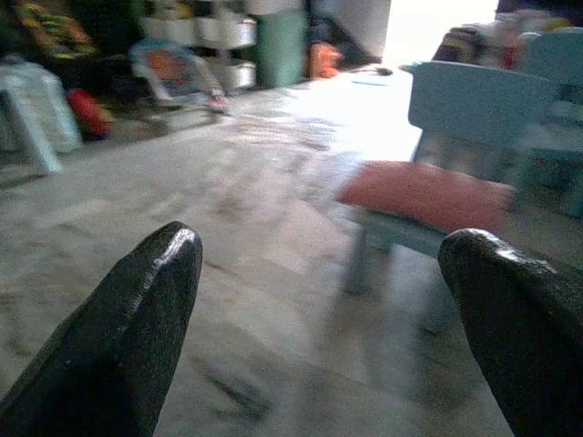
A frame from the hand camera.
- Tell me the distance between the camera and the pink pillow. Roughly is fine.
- Judging by eye, the pink pillow is 37 inches from the camera.
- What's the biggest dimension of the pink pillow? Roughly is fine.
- Along its longest axis, the pink pillow measures 15 inches.
